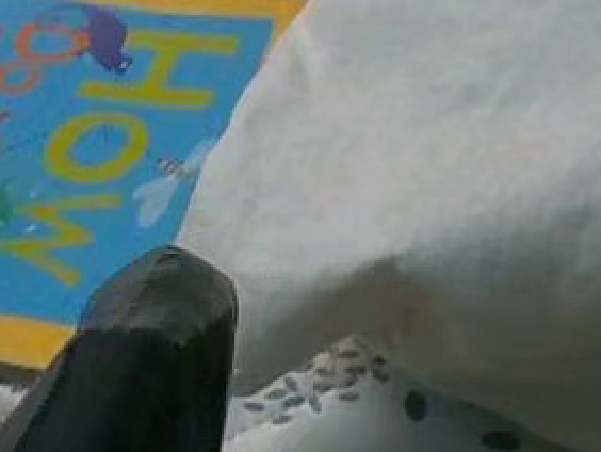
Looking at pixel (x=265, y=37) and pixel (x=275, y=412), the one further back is pixel (x=265, y=37).
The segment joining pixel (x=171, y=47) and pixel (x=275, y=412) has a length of 0.15 meters.
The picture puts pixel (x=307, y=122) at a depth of 0.17 meters.
